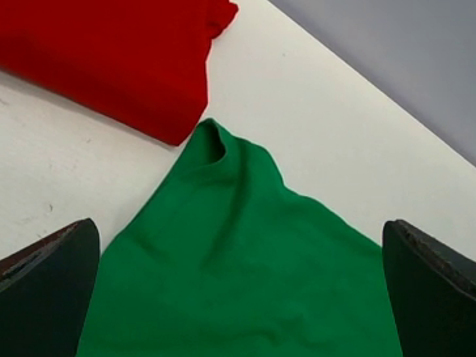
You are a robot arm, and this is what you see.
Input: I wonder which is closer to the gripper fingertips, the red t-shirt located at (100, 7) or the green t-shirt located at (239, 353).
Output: green t-shirt
